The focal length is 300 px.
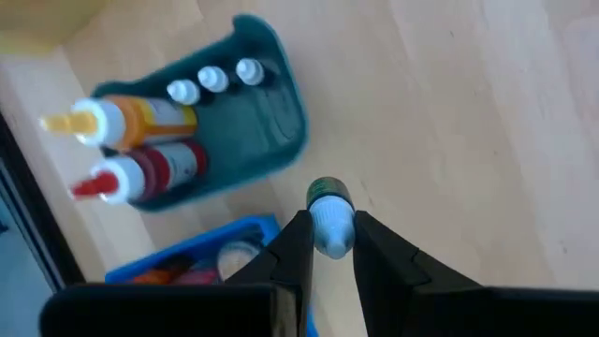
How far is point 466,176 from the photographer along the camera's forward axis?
23.7 cm

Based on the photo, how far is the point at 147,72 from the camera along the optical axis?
0.271 meters

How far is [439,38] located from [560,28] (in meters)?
0.079

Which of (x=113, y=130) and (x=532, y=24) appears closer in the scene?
(x=113, y=130)

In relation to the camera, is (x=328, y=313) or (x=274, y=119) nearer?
(x=274, y=119)

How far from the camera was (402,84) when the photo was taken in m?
0.234

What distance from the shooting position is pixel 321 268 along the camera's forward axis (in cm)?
27.3

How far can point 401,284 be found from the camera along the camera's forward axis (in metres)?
0.061

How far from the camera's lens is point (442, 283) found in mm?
59

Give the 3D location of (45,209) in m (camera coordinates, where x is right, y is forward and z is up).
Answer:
(-0.269, 0.314, -0.040)

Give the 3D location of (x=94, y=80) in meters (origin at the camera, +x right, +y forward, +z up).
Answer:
(-0.195, 0.282, 0.086)

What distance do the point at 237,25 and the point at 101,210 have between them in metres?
0.236

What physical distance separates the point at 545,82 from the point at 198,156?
271 mm

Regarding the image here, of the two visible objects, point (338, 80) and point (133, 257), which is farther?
point (133, 257)

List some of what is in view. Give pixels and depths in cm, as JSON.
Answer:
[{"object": "grey tray", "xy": [272, 140], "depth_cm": 25.8}, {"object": "small dark-green dropper bottle", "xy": [328, 208], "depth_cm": 10.5}]

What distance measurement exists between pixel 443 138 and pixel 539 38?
9.3 centimetres

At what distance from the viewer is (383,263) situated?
2.76 inches

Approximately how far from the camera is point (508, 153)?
0.229m
